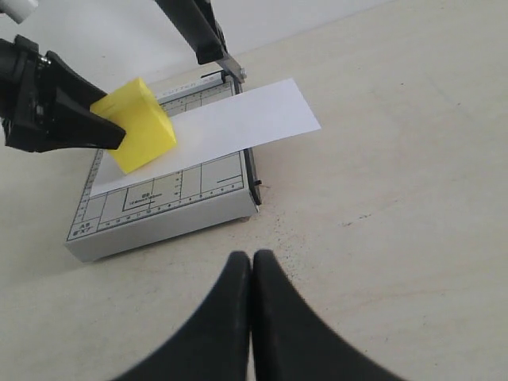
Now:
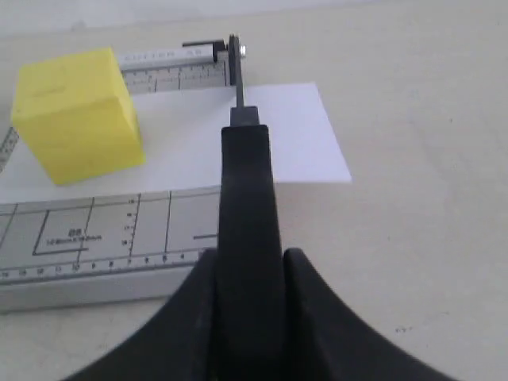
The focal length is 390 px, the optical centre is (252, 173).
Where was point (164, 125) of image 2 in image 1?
[193, 127]
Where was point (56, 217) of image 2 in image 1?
[133, 190]
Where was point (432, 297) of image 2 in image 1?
[384, 193]
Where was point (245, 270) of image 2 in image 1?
on the gripper
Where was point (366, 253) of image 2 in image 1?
[339, 178]
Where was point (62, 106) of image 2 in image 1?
[127, 118]
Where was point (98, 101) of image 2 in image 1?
[147, 111]
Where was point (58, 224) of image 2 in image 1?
[134, 193]
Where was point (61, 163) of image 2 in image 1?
[131, 158]
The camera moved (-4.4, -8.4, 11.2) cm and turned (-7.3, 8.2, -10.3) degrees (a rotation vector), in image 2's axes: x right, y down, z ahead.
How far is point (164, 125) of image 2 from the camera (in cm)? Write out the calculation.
In image 1: (193, 127)
Lens distortion: small
Corrected for the turn = (193, 127) rotated by (7.3, -8.2, 10.3) degrees = (147, 58)
Disparity in y = 58 − 125 = -67 px
Pixels from centre = 58 − 173 = -115 px
Depth = (focal length × move down − pixels from centre × move ahead) ÷ disparity = (390 × (-8.4) − (-115) × 11.2) ÷ (-67) = (-3276 − (-1288)) ÷ (-67) = -1988 ÷ (-67) = 29.7 cm
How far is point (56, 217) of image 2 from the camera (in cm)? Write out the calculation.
In image 1: (133, 190)
Lens distortion: small
Corrected for the turn = (133, 190) rotated by (7.3, -8.2, 10.3) degrees = (71, 112)
Disparity in y = 112 − 217 = -105 px
Pixels from centre = 112 − 173 = -61 px
Depth = (focal length × move down − pixels from centre × move ahead) ÷ disparity = (390 × (-8.4) − (-61) × 11.2) ÷ (-105) = (-3276 − (-683.2)) ÷ (-105) = -2592.8 ÷ (-105) = 24.7 cm
